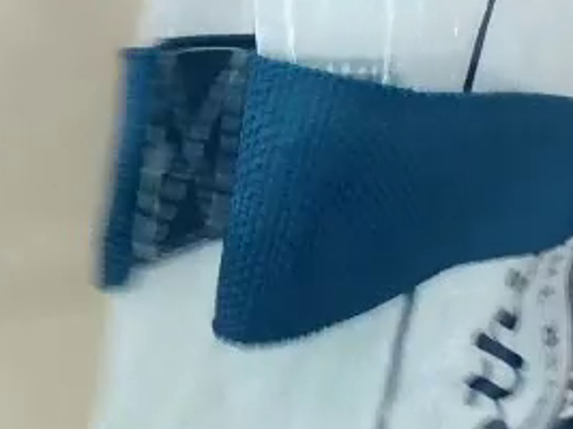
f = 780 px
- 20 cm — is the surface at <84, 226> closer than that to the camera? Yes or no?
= no
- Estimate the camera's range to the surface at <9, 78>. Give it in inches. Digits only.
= 17.1
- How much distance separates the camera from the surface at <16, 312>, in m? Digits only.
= 0.475
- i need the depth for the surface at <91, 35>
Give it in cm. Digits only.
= 41.0
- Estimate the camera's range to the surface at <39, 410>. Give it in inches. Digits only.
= 19.4
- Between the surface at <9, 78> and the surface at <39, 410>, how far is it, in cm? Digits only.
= 21.7
